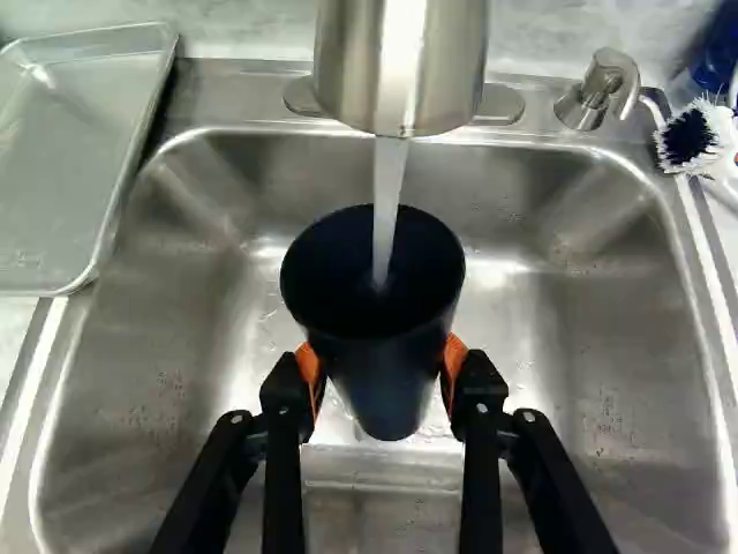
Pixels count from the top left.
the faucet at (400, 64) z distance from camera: 7 cm
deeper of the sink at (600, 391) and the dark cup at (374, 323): the sink
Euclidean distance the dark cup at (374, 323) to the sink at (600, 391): 32 cm
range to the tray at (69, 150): 27 cm
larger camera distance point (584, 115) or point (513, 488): point (513, 488)
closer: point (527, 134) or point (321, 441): point (527, 134)
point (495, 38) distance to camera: 30 cm
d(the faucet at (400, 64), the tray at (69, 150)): 40 cm
